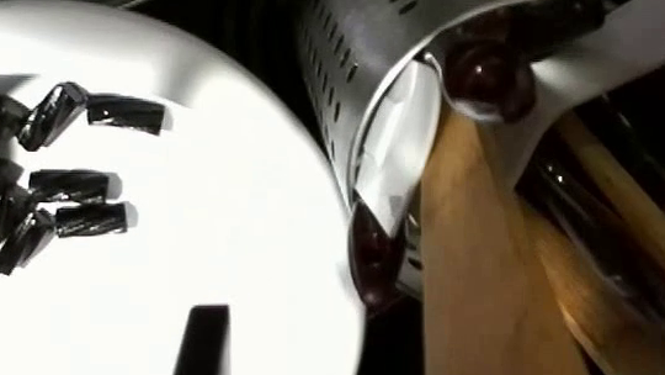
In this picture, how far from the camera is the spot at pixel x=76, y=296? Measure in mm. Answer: 513 millimeters.
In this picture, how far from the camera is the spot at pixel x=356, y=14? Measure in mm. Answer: 328 millimeters.
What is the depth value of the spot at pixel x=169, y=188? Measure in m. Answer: 0.494 meters.
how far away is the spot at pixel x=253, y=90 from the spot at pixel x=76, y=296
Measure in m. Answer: 0.221 meters.
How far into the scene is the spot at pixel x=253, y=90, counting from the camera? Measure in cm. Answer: 35.4 centimeters.
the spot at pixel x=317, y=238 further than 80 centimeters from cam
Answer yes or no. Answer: No.
